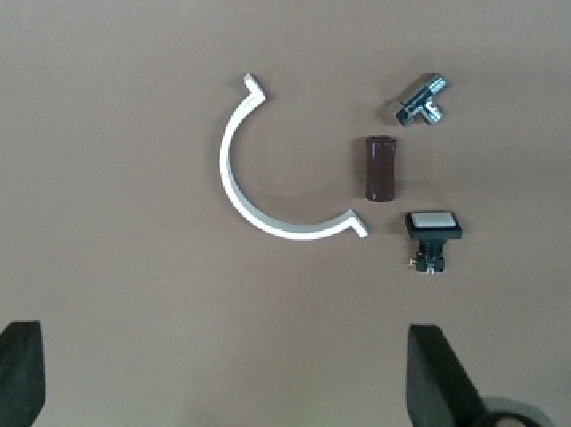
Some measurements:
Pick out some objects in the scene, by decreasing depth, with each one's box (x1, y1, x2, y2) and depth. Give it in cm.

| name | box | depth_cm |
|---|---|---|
| black plastic part | [405, 212, 463, 274] | 62.8 |
| white curved plastic handle | [219, 73, 368, 241] | 61.9 |
| dark brown cylinder | [365, 135, 397, 202] | 60.0 |

